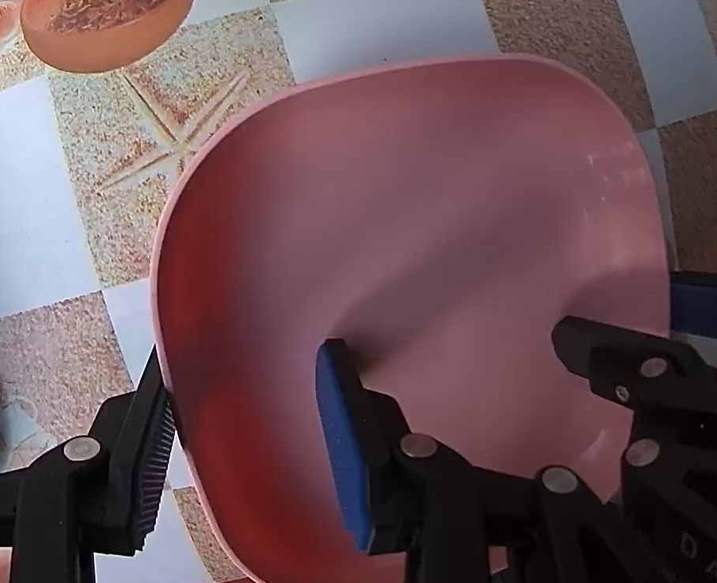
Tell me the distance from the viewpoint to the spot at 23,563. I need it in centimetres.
Approximately 4.6 cm
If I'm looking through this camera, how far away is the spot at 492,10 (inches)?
Approximately 5.1 in
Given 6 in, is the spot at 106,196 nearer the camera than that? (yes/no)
Yes
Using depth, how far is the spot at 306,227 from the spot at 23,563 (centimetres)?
Approximately 9.3 cm
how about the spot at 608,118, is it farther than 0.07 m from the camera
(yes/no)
Yes
